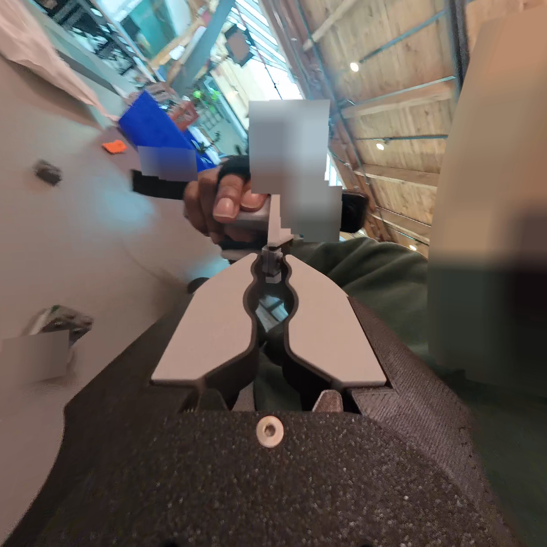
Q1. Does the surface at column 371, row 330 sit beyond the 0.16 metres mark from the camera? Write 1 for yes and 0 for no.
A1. 0

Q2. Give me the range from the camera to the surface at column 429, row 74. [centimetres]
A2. about 273.9 centimetres

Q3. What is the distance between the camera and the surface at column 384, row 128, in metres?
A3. about 3.998 metres

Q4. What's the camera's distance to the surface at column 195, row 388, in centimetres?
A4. about 6.1 centimetres

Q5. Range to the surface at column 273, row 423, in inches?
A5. about 2.0 inches

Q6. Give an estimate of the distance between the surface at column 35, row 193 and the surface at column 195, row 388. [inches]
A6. about 9.6 inches

